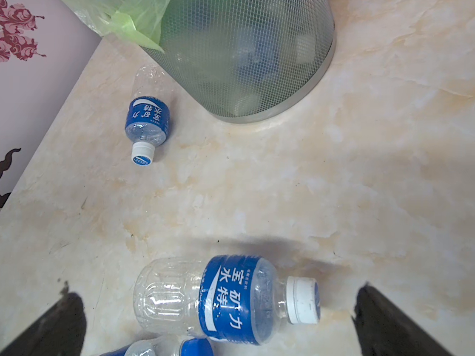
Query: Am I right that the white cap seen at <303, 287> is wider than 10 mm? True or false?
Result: true
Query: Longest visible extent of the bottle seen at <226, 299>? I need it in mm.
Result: about 162 mm
